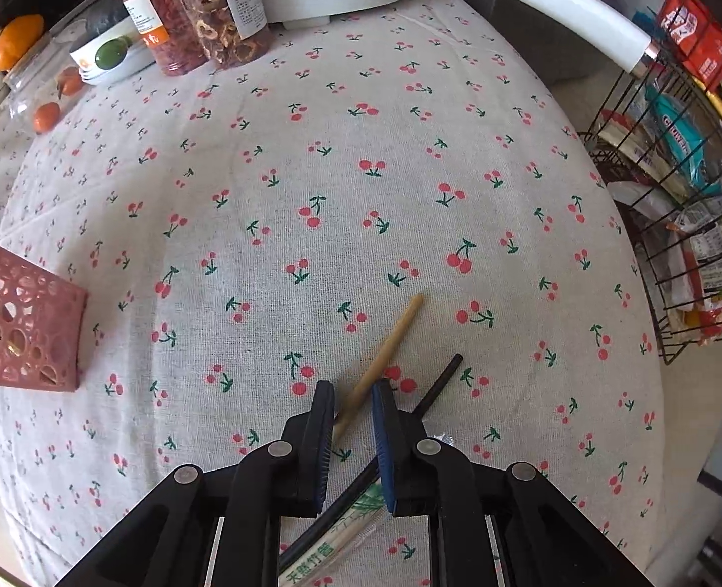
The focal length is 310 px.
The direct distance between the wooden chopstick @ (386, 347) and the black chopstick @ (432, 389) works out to 3 centimetres.
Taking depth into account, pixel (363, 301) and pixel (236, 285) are 6 centimetres apart.
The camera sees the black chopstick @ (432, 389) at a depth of 12 centimetres.
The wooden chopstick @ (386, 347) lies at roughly 13 centimetres from the camera.
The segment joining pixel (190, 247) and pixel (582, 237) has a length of 21 centimetres.
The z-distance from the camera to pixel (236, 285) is 14 centimetres.
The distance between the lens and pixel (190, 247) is 14 centimetres.
